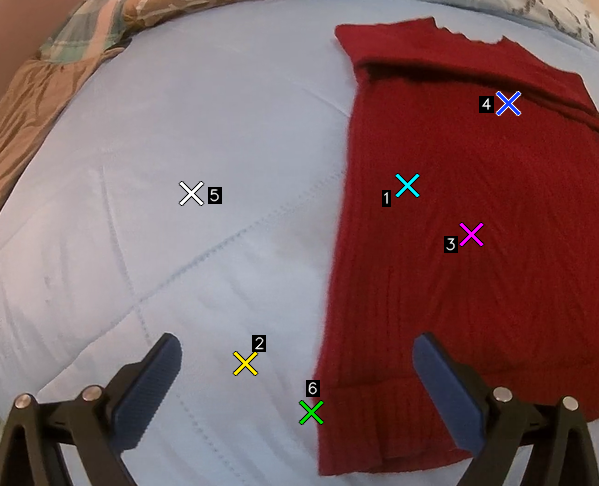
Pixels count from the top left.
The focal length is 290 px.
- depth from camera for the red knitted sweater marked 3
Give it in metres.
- 0.171 m
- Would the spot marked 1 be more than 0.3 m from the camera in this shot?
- Nope
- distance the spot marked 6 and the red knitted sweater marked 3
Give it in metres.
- 0.155 m
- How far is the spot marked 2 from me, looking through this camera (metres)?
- 0.163 m
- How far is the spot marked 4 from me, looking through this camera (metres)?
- 0.234 m
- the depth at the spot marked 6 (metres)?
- 0.144 m
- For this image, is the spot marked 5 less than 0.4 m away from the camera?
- Yep
